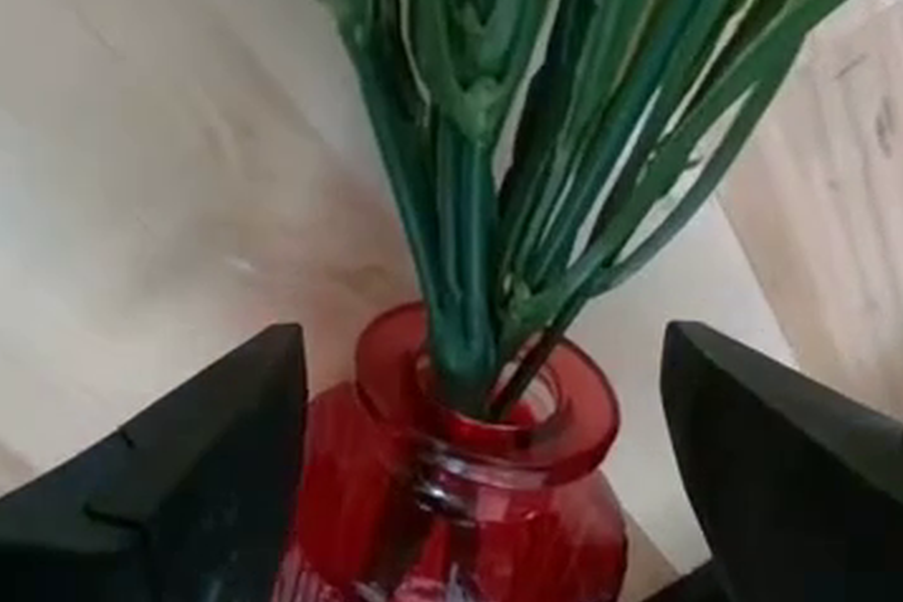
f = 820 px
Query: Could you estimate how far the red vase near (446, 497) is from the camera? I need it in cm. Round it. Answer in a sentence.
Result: From where the picture was taken, the red vase near (446, 497) is about 10 centimeters away.
